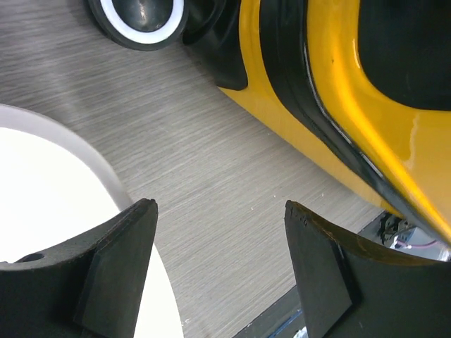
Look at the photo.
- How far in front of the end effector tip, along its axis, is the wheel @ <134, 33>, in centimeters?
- 7.8 cm
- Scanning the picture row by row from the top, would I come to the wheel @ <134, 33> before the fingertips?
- yes
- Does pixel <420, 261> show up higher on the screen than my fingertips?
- no
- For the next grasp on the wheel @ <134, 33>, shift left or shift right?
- left
